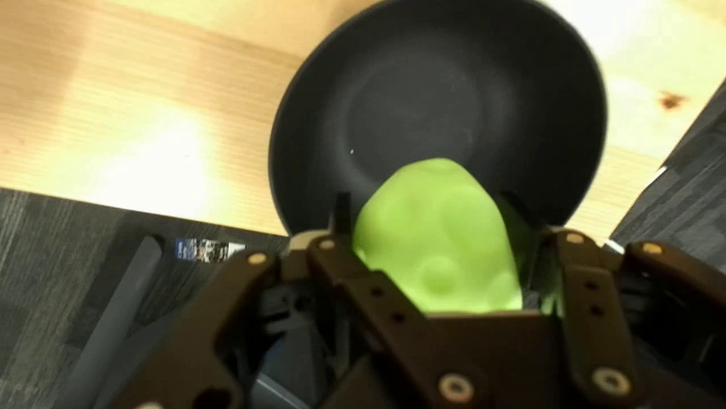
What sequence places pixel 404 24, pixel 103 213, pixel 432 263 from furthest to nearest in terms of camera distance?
pixel 103 213 > pixel 404 24 > pixel 432 263

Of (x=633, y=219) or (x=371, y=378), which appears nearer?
(x=371, y=378)

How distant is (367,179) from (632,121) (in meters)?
0.18

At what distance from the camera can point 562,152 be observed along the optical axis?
8.96 inches

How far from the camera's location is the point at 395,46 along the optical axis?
22.9 cm

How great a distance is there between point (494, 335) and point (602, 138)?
160 mm

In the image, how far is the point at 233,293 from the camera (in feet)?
0.33

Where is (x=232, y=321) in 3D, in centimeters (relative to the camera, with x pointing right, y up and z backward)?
(-2.9, -2.5, -9.2)

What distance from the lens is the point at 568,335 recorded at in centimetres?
7.9

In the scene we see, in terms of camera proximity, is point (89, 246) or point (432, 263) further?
point (89, 246)

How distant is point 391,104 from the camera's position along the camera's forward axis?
25.4cm

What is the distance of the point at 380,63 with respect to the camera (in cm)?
23.6

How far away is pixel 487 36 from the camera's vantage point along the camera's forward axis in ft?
0.72

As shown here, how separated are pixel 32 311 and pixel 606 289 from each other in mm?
1697

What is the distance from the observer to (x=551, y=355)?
0.08m

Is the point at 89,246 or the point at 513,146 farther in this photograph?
the point at 89,246

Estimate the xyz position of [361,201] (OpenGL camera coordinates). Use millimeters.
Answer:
(-2, 3, -275)

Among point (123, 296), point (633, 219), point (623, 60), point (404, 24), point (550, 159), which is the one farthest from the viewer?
point (633, 219)

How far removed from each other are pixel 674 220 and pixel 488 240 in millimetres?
1760

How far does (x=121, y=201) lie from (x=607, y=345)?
0.943 ft

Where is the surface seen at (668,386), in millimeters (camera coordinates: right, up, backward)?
(55, -32, -75)

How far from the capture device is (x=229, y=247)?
1.31 metres

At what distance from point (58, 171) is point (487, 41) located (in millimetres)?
268
